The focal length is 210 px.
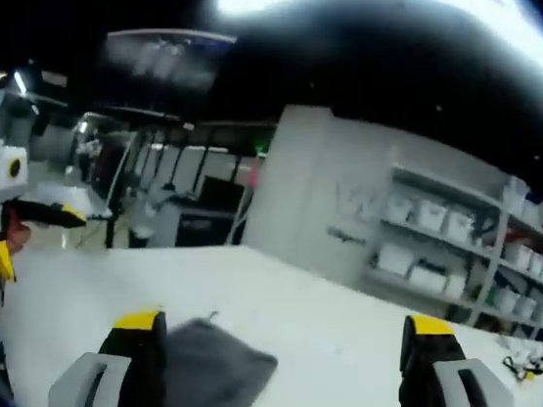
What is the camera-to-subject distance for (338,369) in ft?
1.02

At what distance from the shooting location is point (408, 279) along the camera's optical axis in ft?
5.80

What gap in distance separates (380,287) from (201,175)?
4.01m

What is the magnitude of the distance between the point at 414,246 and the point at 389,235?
1.186ft

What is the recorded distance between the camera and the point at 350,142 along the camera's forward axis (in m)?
2.65

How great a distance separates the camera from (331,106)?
2.71 m

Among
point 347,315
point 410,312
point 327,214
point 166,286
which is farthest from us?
point 327,214

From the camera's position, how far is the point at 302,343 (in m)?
0.39

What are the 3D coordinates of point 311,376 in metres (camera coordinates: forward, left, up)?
(0.282, -0.073, -0.320)

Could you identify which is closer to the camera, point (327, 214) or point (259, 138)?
point (327, 214)

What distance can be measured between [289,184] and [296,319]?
236.9 centimetres

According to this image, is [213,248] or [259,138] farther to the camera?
[259,138]

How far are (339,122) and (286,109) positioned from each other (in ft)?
2.74

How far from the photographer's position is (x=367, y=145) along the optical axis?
255.0 centimetres

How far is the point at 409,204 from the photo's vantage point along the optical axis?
1812mm

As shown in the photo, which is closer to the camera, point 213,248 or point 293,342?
point 293,342

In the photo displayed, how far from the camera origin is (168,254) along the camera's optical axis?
68.2 centimetres

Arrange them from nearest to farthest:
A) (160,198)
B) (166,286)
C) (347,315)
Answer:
(166,286) → (347,315) → (160,198)

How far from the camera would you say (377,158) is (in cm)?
247.4

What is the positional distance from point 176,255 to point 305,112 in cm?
276.8

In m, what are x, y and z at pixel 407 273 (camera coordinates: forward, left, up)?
(1.831, -1.497, -0.740)

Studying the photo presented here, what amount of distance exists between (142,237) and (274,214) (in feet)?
5.81

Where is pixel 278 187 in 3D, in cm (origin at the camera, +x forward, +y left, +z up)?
(284.4, -9.4, 22.2)
